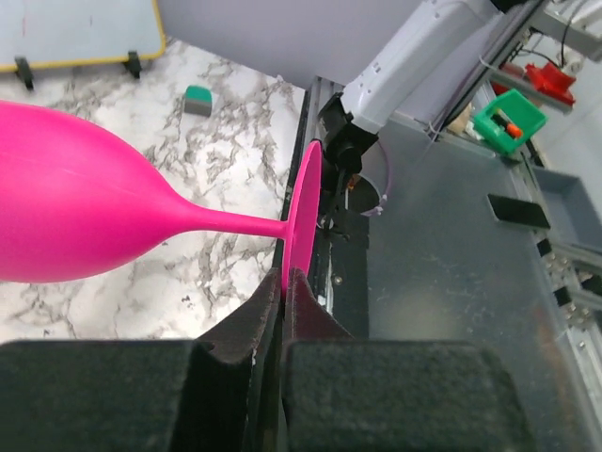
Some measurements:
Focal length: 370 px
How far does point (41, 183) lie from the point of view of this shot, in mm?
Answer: About 133 millimeters
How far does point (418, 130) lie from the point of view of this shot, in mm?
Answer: About 838 millimeters
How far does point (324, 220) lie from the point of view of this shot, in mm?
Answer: About 565 millimeters
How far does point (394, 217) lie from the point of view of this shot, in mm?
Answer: About 640 millimeters
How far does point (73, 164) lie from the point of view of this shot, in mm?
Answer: About 137 millimeters
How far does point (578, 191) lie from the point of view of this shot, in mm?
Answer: About 2344 millimeters
